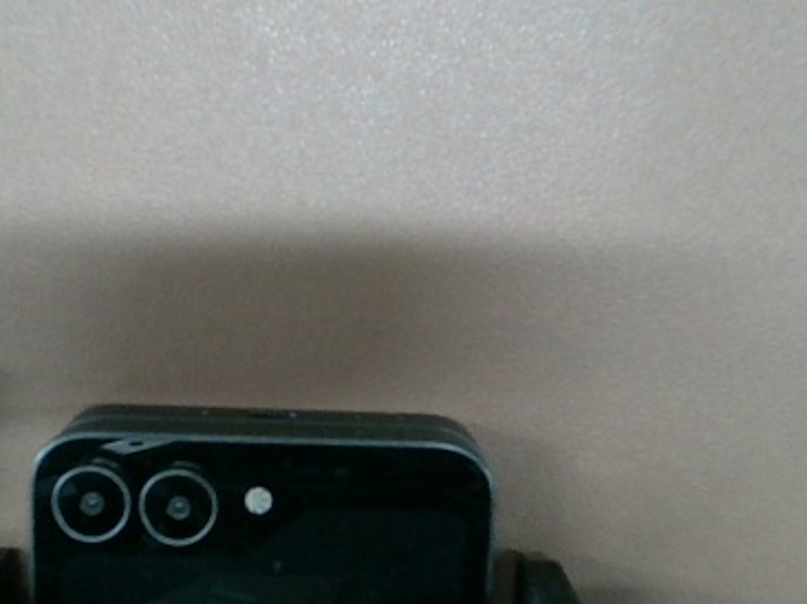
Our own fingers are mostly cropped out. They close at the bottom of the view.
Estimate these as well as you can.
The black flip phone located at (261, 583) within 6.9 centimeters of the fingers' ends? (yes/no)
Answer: Yes.
